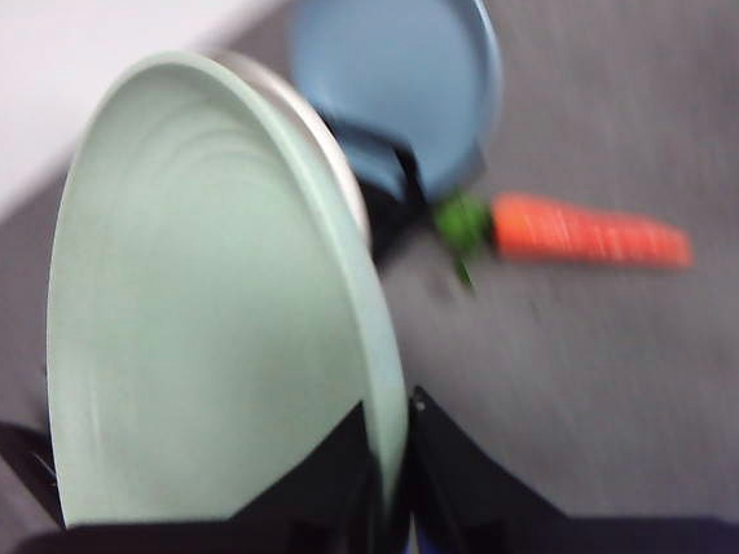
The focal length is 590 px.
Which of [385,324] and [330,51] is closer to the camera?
[385,324]

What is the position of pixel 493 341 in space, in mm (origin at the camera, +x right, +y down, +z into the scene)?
(91, 47, 425)

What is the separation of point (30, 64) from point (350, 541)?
625 mm

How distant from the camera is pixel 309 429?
6.02 inches

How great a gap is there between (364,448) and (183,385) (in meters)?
0.115

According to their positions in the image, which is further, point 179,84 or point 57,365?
point 57,365

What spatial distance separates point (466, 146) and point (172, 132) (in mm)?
304

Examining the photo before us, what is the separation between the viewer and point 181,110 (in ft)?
0.592

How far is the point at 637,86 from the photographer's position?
0.526 metres

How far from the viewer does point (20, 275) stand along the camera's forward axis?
59.0 cm

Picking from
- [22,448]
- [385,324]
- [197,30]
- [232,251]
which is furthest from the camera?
[197,30]

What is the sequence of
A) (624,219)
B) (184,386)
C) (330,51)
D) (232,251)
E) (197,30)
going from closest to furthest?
(232,251)
(184,386)
(624,219)
(330,51)
(197,30)

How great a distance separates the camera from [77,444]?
22.5 cm

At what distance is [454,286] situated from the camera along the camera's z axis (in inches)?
18.13

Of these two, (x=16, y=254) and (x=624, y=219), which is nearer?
(x=624, y=219)

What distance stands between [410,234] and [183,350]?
0.308 m

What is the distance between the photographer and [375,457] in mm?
102

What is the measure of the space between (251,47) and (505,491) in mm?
724

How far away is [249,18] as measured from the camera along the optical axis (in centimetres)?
74.0

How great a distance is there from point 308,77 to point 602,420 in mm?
358

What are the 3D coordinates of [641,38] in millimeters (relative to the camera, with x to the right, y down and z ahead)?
(261, -229, 560)

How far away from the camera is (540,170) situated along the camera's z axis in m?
0.503

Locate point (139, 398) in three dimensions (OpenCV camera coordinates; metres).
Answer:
(-0.082, 0.043, 0.215)
